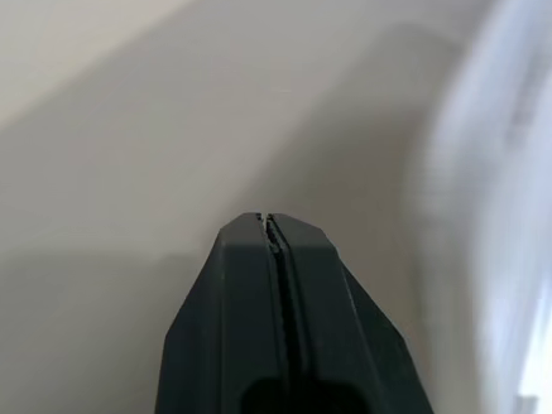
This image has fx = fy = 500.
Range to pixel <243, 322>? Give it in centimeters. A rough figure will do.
6 centimeters.
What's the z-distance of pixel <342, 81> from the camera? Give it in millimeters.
217 millimeters.
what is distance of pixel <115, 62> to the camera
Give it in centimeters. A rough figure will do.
22 centimeters.
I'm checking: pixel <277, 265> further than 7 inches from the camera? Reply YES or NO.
NO.
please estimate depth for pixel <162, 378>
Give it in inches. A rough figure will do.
2 inches.
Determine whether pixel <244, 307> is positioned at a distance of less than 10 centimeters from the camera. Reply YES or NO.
YES.
